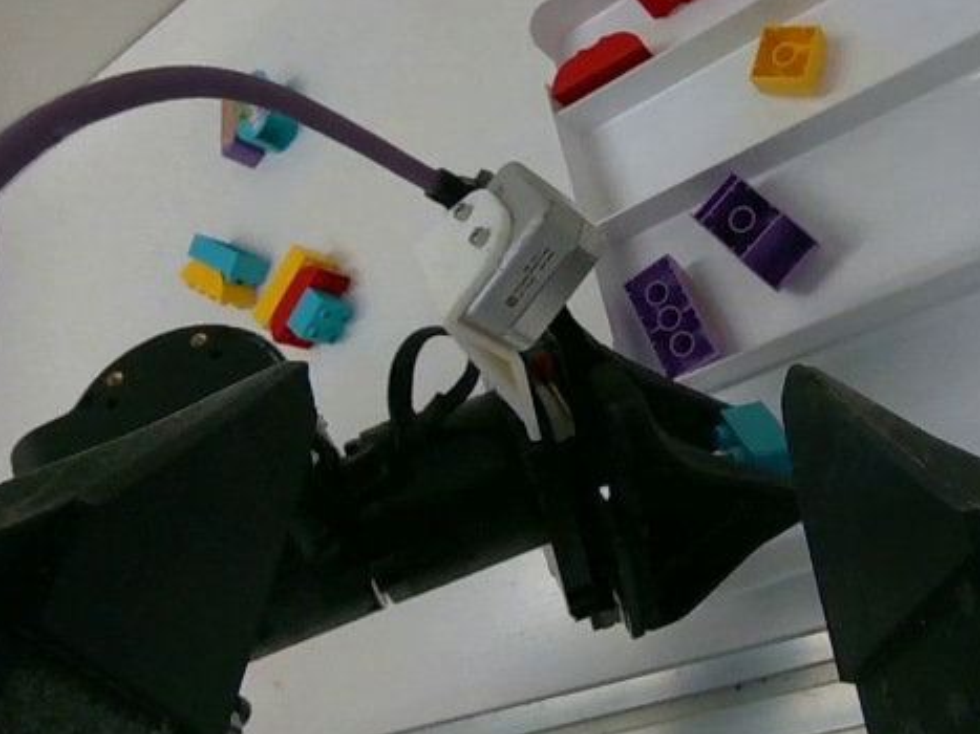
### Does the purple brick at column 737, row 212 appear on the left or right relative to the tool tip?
right

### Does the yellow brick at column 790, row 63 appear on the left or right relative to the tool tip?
right

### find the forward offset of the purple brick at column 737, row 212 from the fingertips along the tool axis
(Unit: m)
about 0.206 metres

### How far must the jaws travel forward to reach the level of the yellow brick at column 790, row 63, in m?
about 0.284 metres

